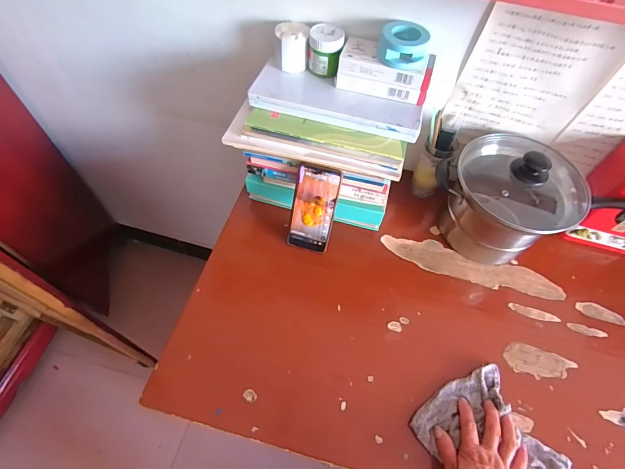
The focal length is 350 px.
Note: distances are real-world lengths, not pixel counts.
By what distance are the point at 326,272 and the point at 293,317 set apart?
4.06 inches

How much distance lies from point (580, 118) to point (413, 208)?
1.129 feet

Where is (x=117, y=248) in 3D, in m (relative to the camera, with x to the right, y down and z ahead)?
(-0.805, 0.060, 1.439)

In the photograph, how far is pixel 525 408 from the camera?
0.539 metres

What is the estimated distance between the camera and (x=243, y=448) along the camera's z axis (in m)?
1.174

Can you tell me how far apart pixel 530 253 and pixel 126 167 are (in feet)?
3.949

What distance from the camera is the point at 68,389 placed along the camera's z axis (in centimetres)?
123.8

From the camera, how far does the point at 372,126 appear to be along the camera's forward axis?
551 millimetres

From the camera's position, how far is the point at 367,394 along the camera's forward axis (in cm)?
54.1

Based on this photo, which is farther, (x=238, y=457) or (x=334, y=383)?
(x=238, y=457)

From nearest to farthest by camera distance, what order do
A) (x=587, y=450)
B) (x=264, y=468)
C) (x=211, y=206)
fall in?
(x=587, y=450) → (x=264, y=468) → (x=211, y=206)

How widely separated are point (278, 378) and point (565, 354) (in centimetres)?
48.6

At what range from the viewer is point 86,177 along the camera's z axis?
119.8 cm

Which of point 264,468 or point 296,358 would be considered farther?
point 264,468

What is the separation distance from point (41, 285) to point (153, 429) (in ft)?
2.798

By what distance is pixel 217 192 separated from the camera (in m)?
1.286

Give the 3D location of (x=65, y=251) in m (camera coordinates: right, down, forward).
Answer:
(-0.819, 0.057, 1.153)

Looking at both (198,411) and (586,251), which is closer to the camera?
(198,411)

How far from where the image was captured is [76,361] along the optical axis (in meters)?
1.258

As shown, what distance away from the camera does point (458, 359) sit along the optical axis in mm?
575

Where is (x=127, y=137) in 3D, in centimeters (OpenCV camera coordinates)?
(-55.8, -29.5, 105.3)

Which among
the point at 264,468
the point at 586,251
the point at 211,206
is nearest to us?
the point at 586,251

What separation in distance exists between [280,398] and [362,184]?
0.370 meters
